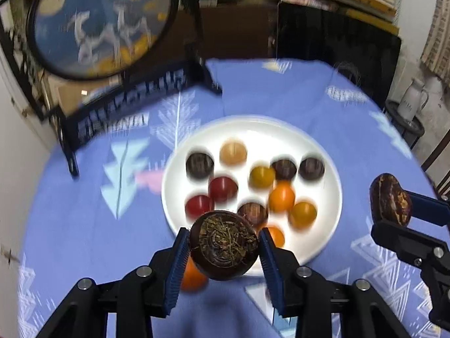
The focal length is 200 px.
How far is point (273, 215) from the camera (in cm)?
27.1
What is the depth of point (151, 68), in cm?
37.7
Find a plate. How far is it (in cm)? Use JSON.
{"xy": [332, 230], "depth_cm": 22.4}
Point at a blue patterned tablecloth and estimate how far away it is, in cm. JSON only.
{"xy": [292, 92], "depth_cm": 45.1}
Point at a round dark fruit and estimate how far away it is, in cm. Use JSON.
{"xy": [223, 245], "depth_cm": 10.3}
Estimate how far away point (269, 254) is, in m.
0.093
